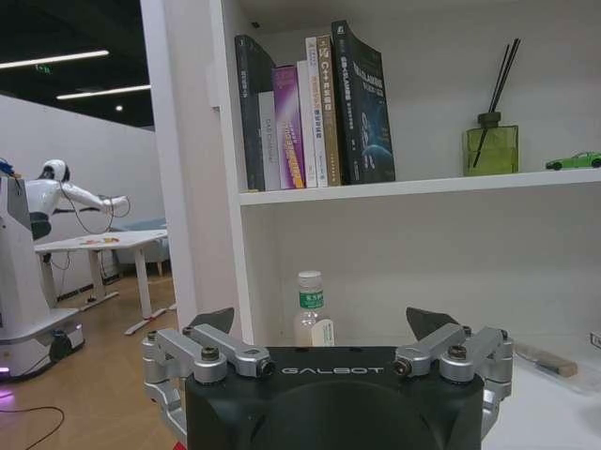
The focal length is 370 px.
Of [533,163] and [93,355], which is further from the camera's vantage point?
[93,355]

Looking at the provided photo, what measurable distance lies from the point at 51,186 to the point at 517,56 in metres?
3.041

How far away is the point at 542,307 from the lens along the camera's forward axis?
0.760m

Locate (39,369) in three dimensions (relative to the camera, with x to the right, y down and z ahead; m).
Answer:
(-1.723, 0.920, 2.413)

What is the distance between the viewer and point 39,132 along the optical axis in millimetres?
4030

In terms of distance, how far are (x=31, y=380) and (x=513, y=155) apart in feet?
9.572

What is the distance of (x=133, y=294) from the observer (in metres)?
4.157

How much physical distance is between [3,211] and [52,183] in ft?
1.751

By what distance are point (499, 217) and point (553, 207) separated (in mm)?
103

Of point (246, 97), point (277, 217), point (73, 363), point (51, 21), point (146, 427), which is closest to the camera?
point (246, 97)

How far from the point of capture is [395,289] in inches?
31.55

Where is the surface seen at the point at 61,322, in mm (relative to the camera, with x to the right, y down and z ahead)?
(-1709, 660, 2608)

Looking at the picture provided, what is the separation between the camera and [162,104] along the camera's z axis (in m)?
0.820

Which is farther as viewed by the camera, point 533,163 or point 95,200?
point 95,200

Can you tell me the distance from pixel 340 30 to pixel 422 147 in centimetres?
29.4

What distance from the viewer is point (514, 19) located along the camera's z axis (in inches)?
27.38

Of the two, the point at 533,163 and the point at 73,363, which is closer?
the point at 533,163

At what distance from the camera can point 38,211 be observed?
2.637 meters

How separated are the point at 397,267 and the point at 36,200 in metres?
2.824

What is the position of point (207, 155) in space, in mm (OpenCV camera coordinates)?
(-213, -168, 829)

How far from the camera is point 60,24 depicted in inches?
218.69

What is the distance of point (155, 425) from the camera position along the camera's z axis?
178.3 cm

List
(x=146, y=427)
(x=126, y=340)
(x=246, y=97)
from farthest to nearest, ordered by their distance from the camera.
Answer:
(x=126, y=340), (x=146, y=427), (x=246, y=97)
